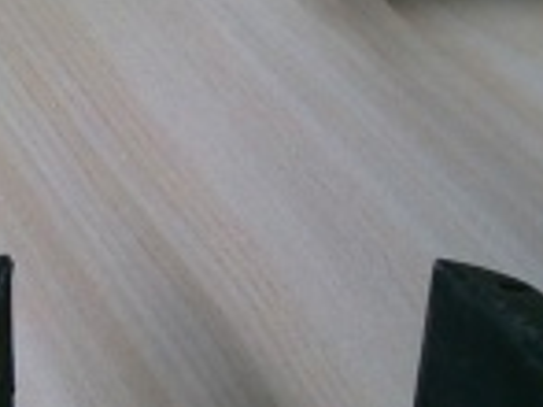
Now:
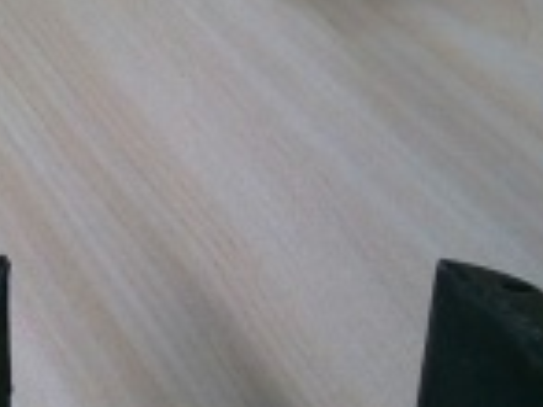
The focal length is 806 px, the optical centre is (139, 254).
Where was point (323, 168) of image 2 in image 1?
[368, 206]
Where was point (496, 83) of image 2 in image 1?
out of view
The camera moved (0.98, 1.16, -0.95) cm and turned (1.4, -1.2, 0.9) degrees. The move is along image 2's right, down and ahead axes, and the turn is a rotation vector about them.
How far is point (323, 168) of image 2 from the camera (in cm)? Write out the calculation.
Match in image 1: (368, 206)
Lens distortion: small
Without the rotation = (368, 206) rotated by (-1.4, 1.2, -0.9) degrees = (385, 222)
Parallax in x = 385 - 323 = 62 px
Pixels from centre = 385 - 139 = 246 px
Depth = (focal length × move right - pixels from centre × move ahead) / parallax = (806 × 0.98 - 246 × (-0.95)) / 62 = (789.88 - (-233.7)) / 62 = 1023.58 / 62 = 16.5 cm
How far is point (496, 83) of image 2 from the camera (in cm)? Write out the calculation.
Match in image 1: out of view, so can't triangulate
Depth ≈ 16.5 cm
